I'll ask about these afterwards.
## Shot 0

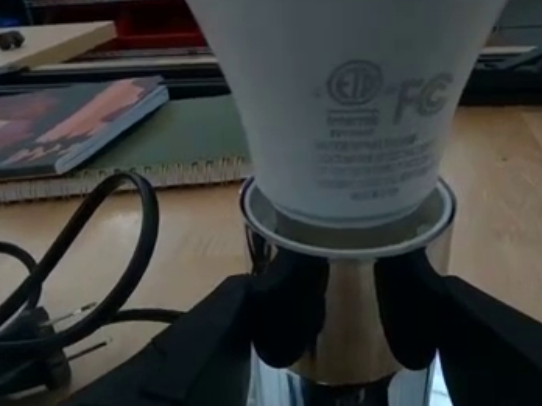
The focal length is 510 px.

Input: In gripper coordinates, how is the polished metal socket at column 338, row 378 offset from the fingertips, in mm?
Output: 2 millimeters left, 6 millimeters down and 20 millimeters back from the fingertips.
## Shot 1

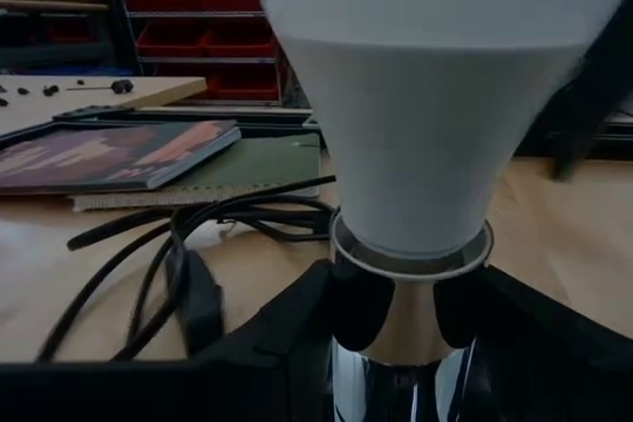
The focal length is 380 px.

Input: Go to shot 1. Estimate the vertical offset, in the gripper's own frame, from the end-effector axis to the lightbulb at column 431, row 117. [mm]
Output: 49 millimeters up in the wrist view.
